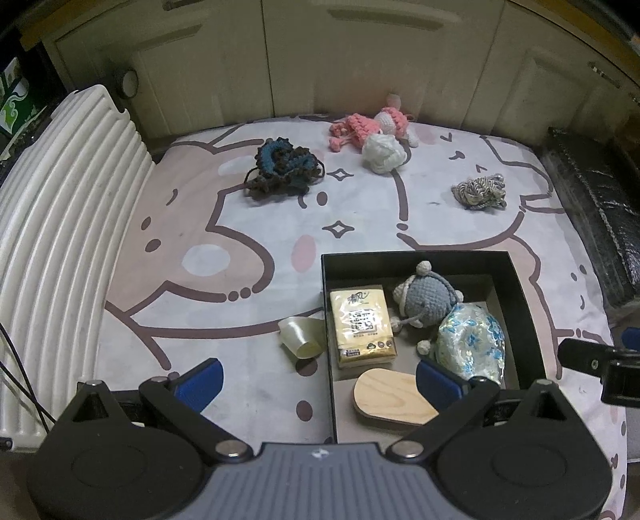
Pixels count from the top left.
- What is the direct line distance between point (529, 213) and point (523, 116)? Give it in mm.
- The distance is about 222 mm.
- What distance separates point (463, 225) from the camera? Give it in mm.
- Point (463, 225) sits about 360 mm away.
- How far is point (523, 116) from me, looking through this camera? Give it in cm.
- Depth: 39.8 cm.
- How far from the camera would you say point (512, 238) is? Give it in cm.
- Looks like 35.5 cm.
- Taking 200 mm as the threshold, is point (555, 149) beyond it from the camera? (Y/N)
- Y.
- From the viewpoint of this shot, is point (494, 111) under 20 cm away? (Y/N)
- N.
